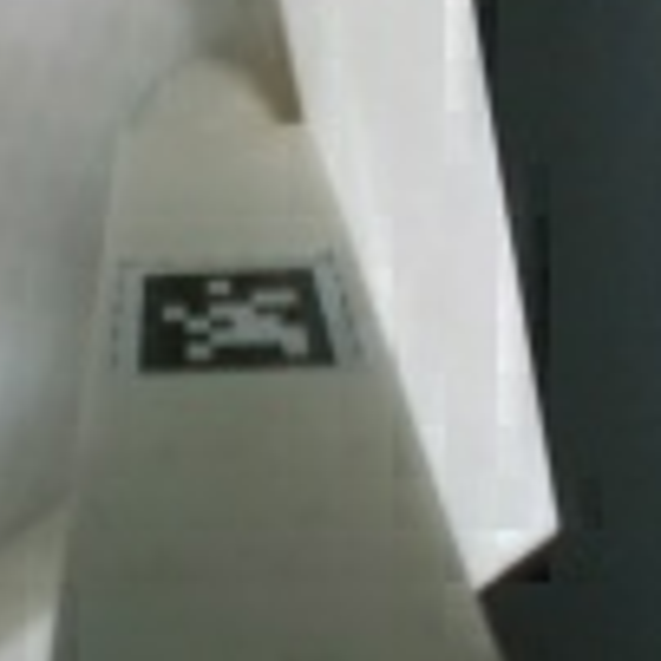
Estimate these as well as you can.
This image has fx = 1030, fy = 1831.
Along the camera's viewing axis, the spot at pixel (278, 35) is 169 millimetres out.
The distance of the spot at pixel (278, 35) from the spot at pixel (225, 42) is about 20 millimetres.
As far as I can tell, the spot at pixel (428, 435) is 178 millimetres from the camera.
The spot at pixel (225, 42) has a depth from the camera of 186 millimetres.
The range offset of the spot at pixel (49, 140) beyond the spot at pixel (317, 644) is 114 millimetres.
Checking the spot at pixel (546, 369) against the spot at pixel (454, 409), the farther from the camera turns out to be the spot at pixel (546, 369).
